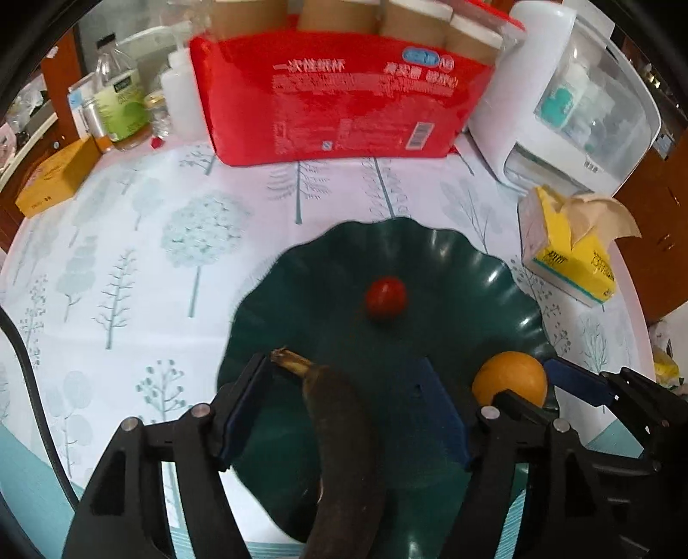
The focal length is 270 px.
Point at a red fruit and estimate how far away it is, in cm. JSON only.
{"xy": [385, 297], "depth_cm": 16.1}
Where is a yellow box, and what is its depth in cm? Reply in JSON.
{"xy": [562, 265], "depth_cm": 19.7}
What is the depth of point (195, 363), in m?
0.156
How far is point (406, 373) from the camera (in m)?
0.164
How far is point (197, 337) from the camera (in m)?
0.163
